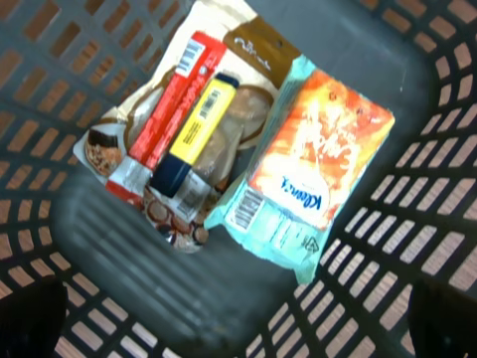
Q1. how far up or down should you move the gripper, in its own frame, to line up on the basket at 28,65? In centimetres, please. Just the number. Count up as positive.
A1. 4.9

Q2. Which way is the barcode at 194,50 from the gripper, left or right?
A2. left

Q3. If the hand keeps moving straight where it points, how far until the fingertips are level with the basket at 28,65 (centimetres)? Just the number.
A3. 13.6

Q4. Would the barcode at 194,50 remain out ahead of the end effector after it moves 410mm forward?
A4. no

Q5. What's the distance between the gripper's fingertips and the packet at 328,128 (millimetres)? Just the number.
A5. 114

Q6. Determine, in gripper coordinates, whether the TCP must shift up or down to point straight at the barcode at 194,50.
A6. up

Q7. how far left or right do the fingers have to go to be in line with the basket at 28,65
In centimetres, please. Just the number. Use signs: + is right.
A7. -12.5

